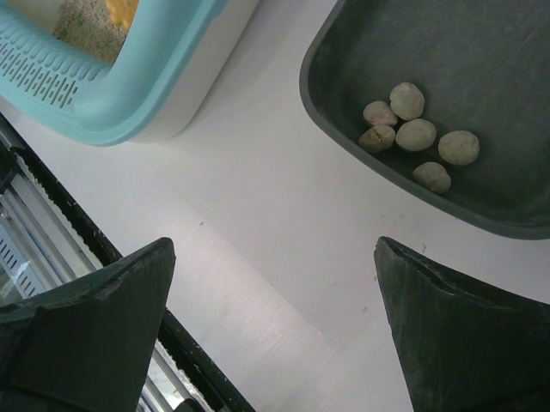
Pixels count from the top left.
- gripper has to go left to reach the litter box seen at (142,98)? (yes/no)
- yes
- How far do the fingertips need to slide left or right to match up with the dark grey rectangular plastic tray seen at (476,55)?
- right 18.8 cm
